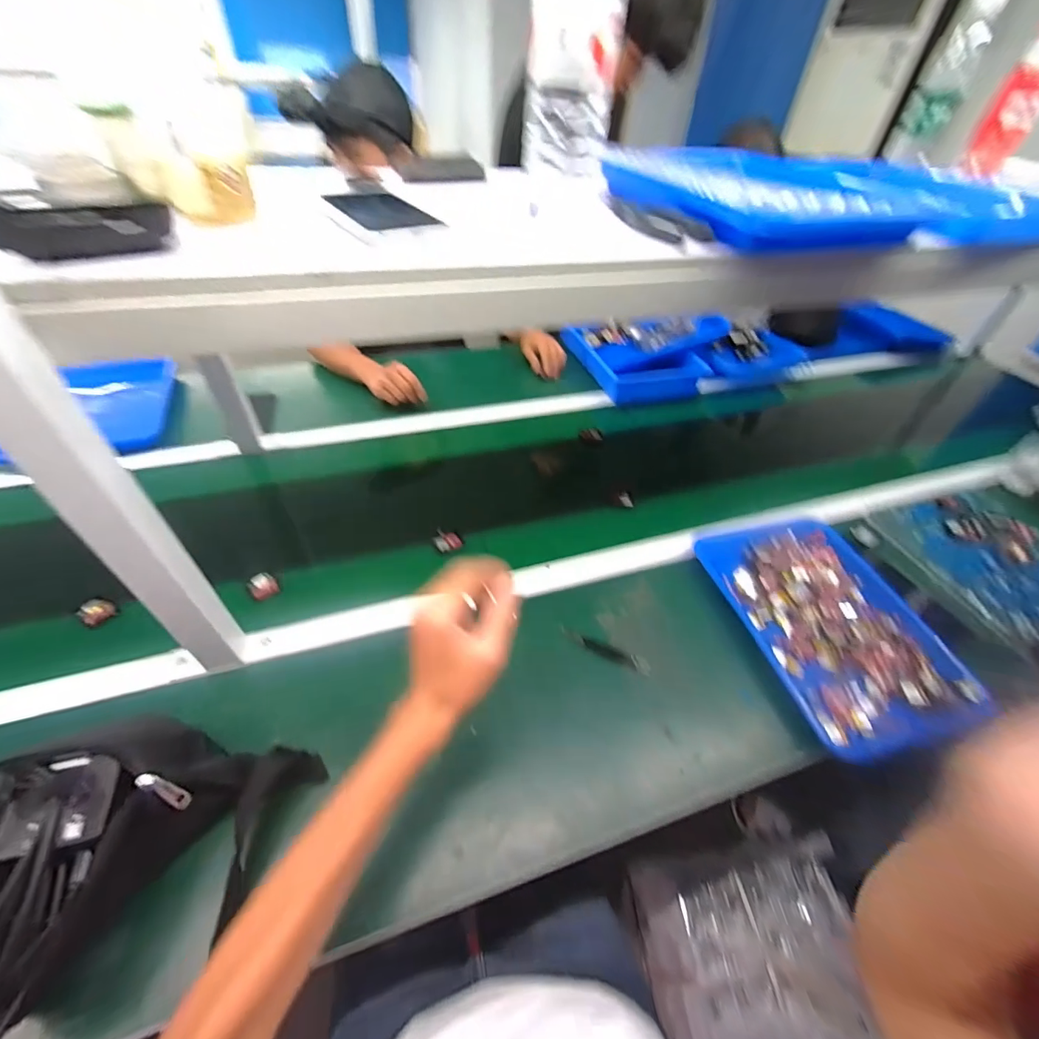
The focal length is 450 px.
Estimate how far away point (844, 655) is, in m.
0.610
